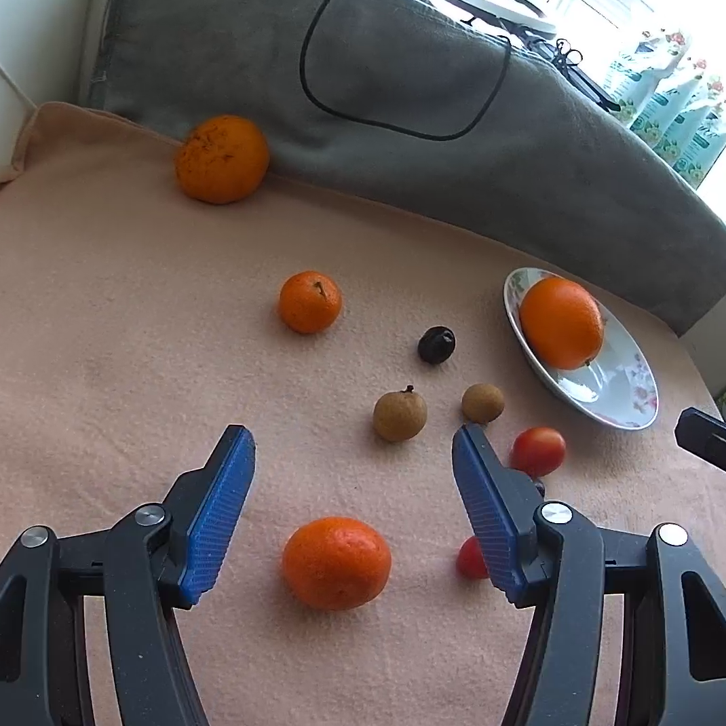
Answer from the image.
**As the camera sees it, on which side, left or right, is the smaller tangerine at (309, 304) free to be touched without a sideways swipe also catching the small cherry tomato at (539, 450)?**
left

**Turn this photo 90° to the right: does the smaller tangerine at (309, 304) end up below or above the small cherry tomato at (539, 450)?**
above

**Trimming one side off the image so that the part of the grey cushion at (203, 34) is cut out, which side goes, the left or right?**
left

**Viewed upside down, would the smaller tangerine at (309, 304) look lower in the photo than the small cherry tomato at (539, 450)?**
yes

